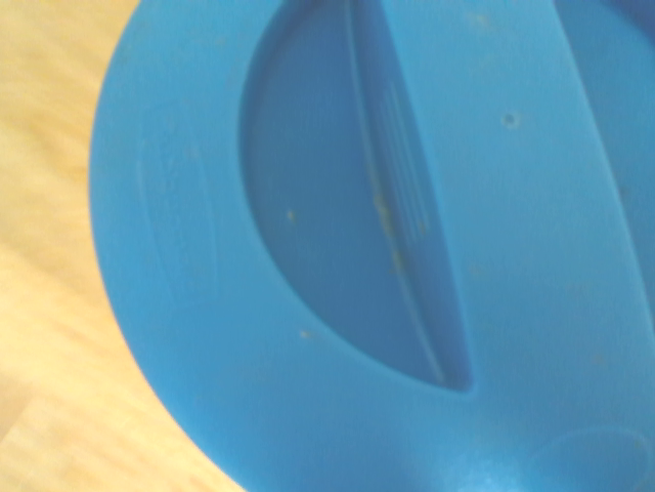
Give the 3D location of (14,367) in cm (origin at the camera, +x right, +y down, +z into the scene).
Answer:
(-18.5, 7.5, 37.0)

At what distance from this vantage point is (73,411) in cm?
37.4

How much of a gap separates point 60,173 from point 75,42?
0.079m

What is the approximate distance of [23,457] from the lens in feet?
1.218

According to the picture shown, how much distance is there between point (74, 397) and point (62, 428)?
2.0 centimetres

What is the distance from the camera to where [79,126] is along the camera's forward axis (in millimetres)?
376

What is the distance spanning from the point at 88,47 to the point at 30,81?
39 millimetres

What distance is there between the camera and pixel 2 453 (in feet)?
1.212

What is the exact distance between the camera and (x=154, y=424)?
1.252ft

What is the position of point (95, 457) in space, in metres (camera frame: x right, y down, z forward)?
(-0.140, 0.131, 0.377)

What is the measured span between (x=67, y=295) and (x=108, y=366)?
0.049 meters

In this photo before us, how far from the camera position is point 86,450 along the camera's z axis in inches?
14.81

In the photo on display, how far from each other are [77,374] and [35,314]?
4.4cm

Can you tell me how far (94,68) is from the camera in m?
0.378

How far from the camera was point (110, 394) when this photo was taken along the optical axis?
1.239 ft

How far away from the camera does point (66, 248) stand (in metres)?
0.375

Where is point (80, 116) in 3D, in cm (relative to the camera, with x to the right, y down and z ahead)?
(-14.9, -7.4, 37.6)

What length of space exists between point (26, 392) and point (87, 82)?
0.616 ft
